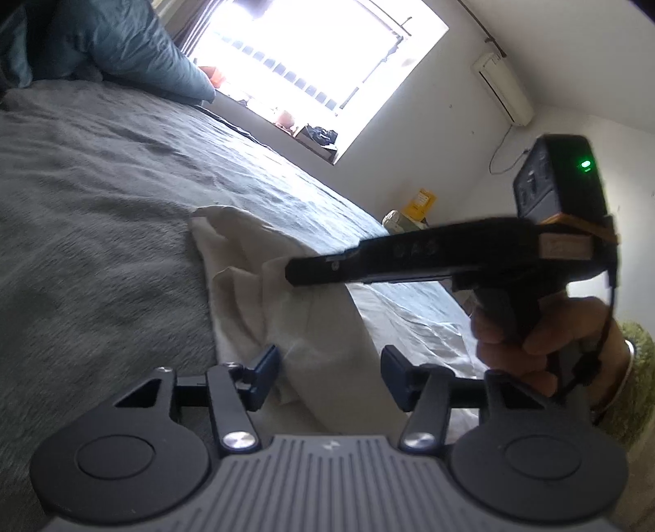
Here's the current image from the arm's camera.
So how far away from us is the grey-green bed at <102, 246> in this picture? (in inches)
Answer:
~6.4 inches
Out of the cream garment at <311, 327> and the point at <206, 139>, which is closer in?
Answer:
The cream garment at <311, 327>
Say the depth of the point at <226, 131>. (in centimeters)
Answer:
~107.4 centimeters
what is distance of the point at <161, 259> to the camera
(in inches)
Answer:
~7.9 inches
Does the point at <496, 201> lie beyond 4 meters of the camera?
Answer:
No
